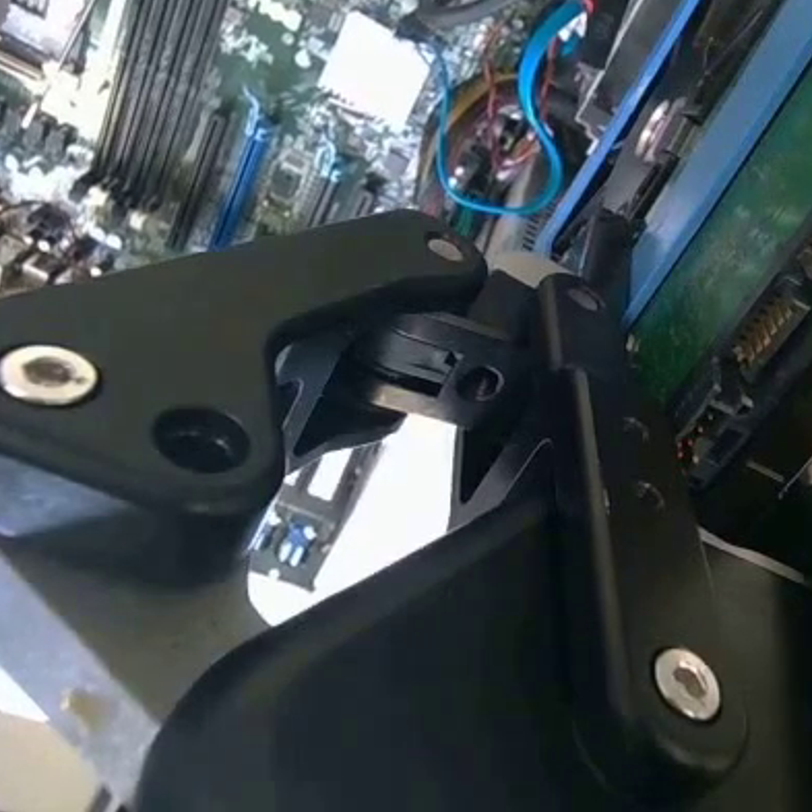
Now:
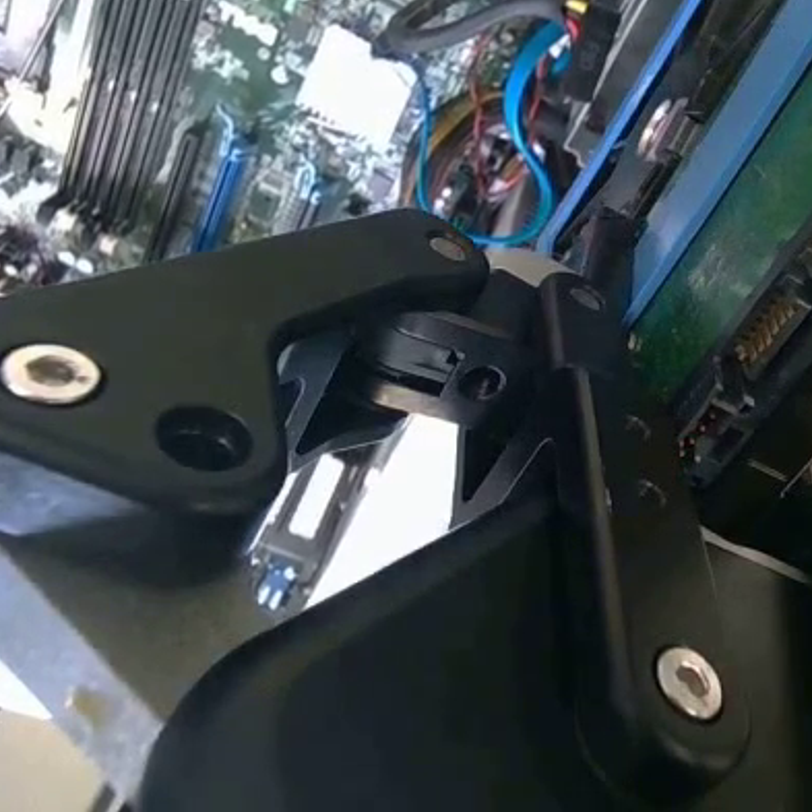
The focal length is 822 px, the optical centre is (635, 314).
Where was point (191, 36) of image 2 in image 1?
[219, 21]
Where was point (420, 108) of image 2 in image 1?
[437, 89]
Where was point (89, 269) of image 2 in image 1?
[118, 245]
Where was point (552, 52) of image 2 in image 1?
[562, 36]
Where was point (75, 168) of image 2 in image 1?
[107, 147]
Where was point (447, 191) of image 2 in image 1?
[459, 169]
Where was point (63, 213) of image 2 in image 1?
[95, 190]
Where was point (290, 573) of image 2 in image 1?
[309, 532]
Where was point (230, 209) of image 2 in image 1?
[253, 187]
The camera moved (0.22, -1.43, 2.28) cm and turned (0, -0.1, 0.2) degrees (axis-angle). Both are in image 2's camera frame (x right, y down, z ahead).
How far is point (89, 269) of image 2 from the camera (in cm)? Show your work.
Match in image 1: (118, 245)
Lens distortion: small
Corrected for the turn = (118, 245) rotated by (0, 0.1, -0.2) degrees = (120, 247)
Disparity in x = 120 − 89 = 31 px
Pixels from centre = 120 − 635 = -515 px
Depth = (focal length × move right − pixels from centre × move ahead) / disparity = (822 × 0.22 − (-515) × 2.28) / 31 = (180.84 − (-1174.2)) / 31 = 1355.04 / 31 = 43.7 cm
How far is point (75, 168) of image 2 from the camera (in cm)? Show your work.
Match in image 1: (107, 147)
Lens distortion: too large to triangulate
Depth ≈ 40.4 cm
